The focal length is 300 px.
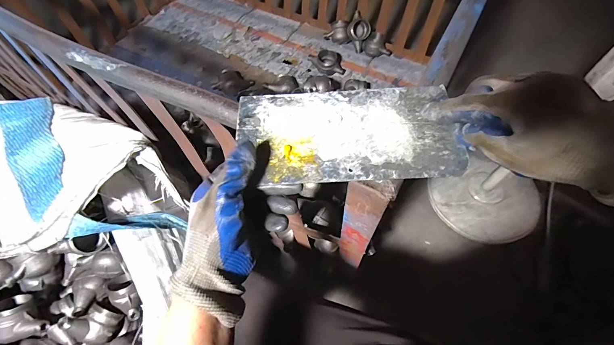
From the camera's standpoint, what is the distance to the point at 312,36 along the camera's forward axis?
4.311ft

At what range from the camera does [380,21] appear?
1.236 metres

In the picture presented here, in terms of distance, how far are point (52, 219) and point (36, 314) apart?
0.321 metres

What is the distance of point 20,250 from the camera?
561 millimetres

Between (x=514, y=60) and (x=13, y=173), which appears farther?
(x=514, y=60)

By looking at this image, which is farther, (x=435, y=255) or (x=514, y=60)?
(x=514, y=60)

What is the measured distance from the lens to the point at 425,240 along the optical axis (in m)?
1.052

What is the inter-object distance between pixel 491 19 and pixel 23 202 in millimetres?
2303

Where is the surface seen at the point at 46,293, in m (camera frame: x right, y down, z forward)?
(-0.633, 0.293, 0.741)

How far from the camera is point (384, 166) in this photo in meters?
0.303

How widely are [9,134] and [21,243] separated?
0.209 metres

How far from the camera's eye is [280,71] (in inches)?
49.38

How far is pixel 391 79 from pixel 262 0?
753 mm

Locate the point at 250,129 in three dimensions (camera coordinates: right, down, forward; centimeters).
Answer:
(-6.1, -4.6, 33.1)

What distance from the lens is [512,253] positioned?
1006 mm

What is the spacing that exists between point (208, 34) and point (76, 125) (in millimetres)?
931

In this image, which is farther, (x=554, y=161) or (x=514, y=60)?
(x=514, y=60)

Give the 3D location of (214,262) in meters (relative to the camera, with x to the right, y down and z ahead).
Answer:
(-0.075, 0.072, 0.246)

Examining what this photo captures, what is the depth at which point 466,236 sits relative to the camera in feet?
3.464

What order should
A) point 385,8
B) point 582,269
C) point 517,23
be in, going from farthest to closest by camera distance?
point 517,23 → point 385,8 → point 582,269

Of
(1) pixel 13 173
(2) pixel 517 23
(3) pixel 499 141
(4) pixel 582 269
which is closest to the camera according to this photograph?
(3) pixel 499 141

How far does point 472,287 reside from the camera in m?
0.981

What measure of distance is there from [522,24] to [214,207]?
2.070 metres
